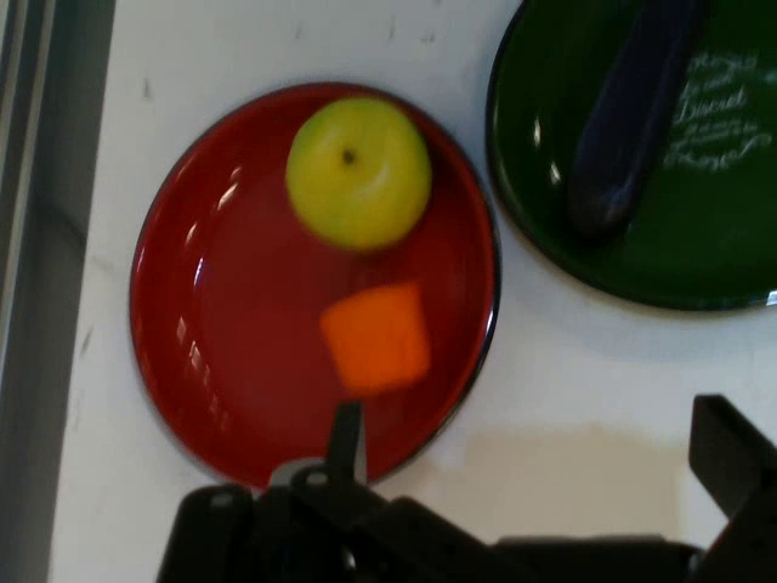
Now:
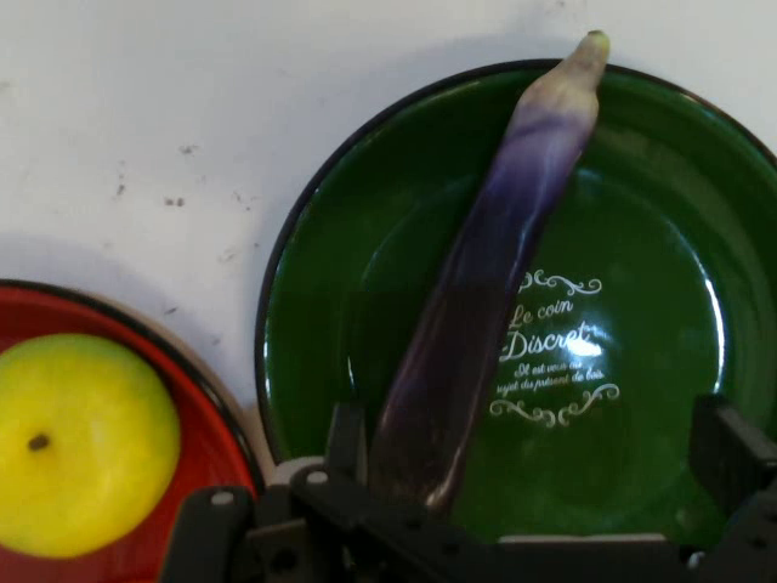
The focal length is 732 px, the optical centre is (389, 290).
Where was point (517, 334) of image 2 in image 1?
[687, 103]
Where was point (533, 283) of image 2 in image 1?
[700, 65]
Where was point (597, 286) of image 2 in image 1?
[752, 62]
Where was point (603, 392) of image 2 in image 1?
[758, 140]
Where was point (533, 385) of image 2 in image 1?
[700, 139]
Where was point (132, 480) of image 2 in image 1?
[406, 184]
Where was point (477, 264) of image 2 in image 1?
[652, 32]
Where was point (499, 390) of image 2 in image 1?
[672, 145]
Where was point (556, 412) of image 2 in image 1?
[719, 158]
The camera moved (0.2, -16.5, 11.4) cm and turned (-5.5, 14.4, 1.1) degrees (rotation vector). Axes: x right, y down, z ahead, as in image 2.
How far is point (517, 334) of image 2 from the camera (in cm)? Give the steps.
In image 1: (687, 103)
Lens distortion: small
Corrected for the turn = (687, 103) rotated by (5.5, -14.4, -1.1) degrees = (490, 37)
Shift in y = 37 - 334 = -297 px
Pixels from centre = 37 - 290 = -253 px
Depth = (focal length × move down - pixels from centre × move ahead) / shift = (732 × (-16.5) - (-253) × 11.4) / (-297) = (-12078 - (-2884.2)) / (-297) = -9193.8 / (-297) = 31.0 cm
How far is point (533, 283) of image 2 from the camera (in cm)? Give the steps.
In image 1: (700, 65)
Lens distortion: small
Corrected for the turn = (700, 65) rotated by (5.5, -14.4, -1.1) degrees = (502, 0)
Shift in y = 0 - 283 = -283 px
Pixels from centre = 0 - 290 = -290 px
Depth = (focal length × move down - pixels from centre × move ahead) / shift = (732 × (-16.5) - (-290) × 11.4) / (-283) = (-12078 - (-3306)) / (-283) = -8772 / (-283) = 31.0 cm
